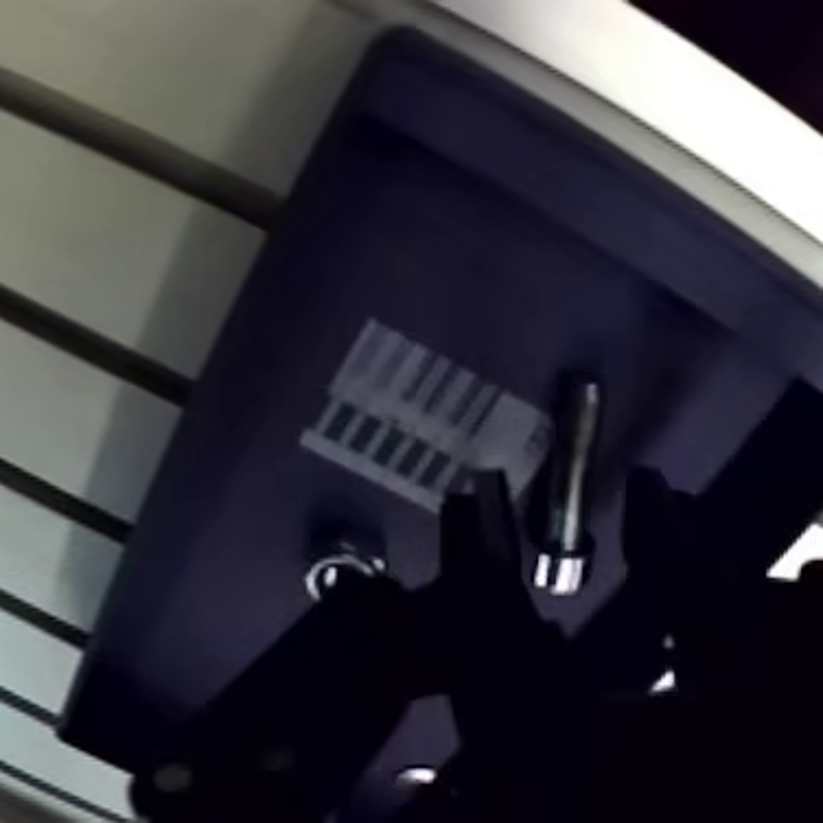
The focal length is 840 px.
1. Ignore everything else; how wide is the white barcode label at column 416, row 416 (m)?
0.050
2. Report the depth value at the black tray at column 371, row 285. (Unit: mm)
171
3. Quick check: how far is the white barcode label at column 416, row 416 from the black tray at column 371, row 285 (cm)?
3.2
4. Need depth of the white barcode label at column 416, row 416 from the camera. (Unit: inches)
7.3
